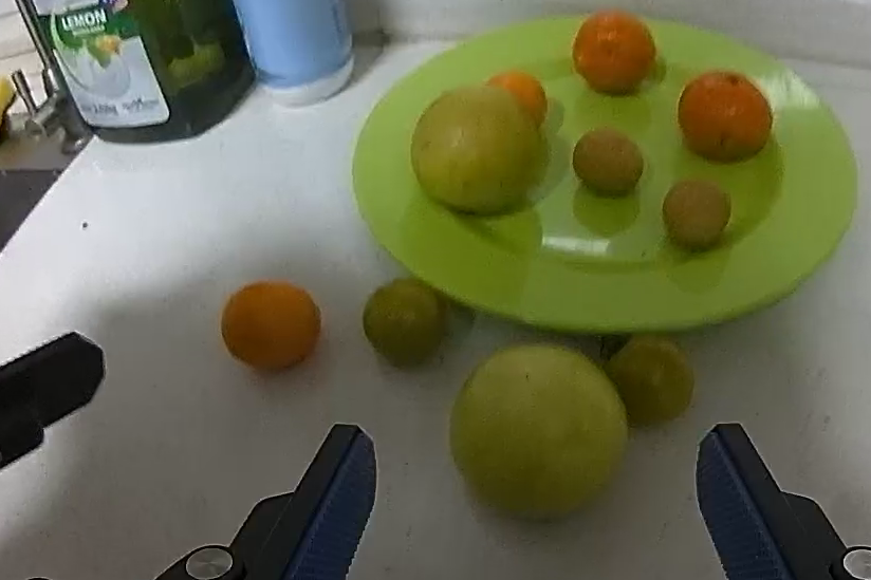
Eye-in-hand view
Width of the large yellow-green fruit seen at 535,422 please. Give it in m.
0.047 m
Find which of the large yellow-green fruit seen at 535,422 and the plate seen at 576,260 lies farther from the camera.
the plate
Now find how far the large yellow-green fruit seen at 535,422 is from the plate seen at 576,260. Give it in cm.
9.4 cm
